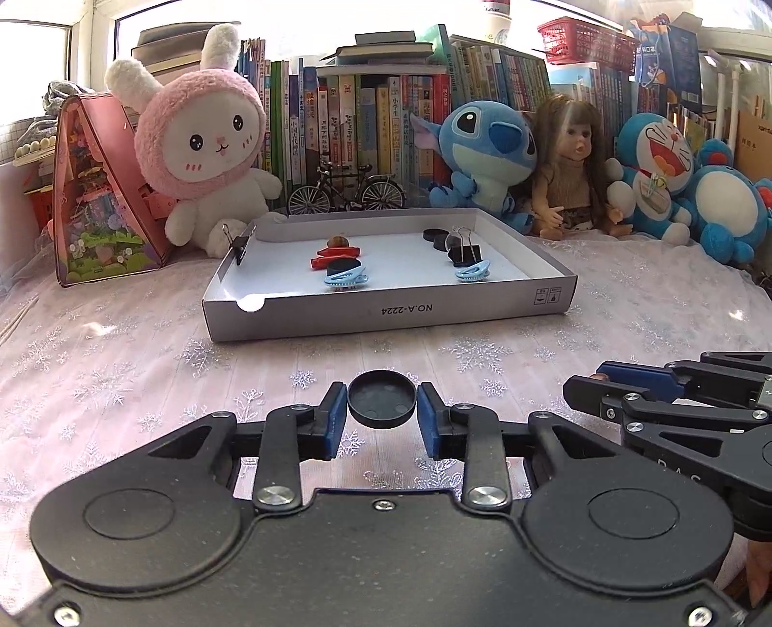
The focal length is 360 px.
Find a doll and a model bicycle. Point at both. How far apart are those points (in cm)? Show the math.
Doll: at (569, 181), depth ≈ 48.2 cm
Model bicycle: at (376, 190), depth ≈ 53.1 cm
Difference in the image plane ≈ 29.9 cm
Depth difference = 53.1 − 48.2 = 4.9 cm
Total distance = √(difference in the image plane² + depth difference²) = √(29.9² + 4.9²) = 30.3 cm
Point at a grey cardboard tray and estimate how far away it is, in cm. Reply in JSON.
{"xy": [524, 290], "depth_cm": 27.1}
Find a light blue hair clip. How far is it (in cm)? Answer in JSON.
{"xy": [475, 270], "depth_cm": 33.8}
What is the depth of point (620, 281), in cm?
35.2
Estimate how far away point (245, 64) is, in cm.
40.5
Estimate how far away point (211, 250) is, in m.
0.40
